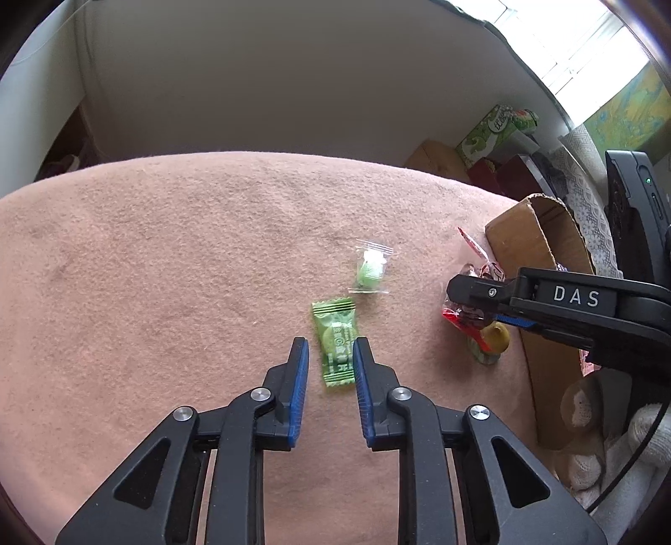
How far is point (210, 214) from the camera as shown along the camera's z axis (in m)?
0.14

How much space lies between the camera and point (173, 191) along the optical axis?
0.14 metres

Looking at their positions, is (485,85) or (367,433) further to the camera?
(485,85)

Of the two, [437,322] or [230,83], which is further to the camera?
[230,83]

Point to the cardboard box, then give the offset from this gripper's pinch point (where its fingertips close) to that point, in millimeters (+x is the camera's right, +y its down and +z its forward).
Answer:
[524,235], offset (172, -73, 47)

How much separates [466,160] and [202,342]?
923mm

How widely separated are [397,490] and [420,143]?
881 mm

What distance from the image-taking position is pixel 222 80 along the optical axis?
40.6 centimetres

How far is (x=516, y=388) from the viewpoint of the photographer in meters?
0.18

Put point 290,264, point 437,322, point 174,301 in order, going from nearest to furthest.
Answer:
point 174,301 → point 290,264 → point 437,322

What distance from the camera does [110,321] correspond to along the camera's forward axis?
0.10 m

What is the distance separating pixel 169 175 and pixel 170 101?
1.654 ft

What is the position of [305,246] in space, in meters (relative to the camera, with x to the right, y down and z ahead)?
(-0.015, -0.020, 0.156)

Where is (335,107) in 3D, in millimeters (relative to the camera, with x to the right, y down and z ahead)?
(15, -440, 560)

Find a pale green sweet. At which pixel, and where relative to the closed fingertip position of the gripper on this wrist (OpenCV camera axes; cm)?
[370, 268], offset (2.4, -4.1, 1.9)

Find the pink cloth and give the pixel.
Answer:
(189, 260)

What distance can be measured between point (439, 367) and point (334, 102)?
2.089ft

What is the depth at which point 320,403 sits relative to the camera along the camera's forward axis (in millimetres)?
128

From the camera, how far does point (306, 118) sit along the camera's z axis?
57.7 cm

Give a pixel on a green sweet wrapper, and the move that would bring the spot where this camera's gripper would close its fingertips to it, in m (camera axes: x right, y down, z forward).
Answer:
(335, 348), offset (0.003, 0.002, 0.002)

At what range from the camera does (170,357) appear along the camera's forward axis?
0.11m
